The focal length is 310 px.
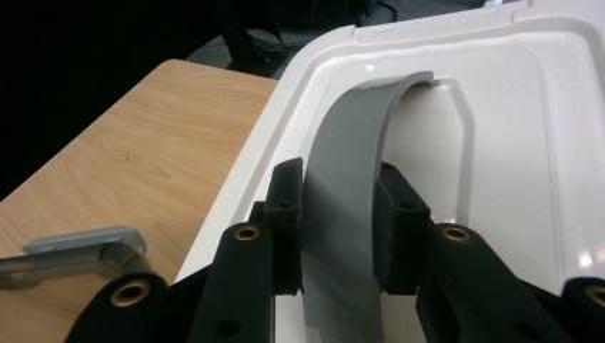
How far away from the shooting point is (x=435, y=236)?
7.0 centimetres

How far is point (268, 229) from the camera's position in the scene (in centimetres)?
7.4

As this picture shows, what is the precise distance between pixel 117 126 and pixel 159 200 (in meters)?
0.20

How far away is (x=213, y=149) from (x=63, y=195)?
216mm

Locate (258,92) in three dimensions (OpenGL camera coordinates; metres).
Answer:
(-0.060, 0.111, -0.437)

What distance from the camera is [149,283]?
6.0cm

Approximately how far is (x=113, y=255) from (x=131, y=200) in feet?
0.73

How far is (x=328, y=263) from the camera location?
83mm

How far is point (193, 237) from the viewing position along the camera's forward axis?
31.8cm

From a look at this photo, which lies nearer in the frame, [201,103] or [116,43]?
[201,103]

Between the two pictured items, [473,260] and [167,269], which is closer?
[473,260]

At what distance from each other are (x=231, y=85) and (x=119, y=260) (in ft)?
1.14

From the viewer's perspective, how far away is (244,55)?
147.2 cm

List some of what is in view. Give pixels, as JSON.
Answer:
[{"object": "white lid", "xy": [515, 143]}, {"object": "bin latch", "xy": [77, 247]}]

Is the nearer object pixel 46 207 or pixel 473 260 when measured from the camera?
pixel 473 260

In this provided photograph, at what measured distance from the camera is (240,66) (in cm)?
151.5

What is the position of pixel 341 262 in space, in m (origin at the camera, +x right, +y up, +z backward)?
(0.010, -0.024, -0.081)

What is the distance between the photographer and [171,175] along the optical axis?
38.1 centimetres
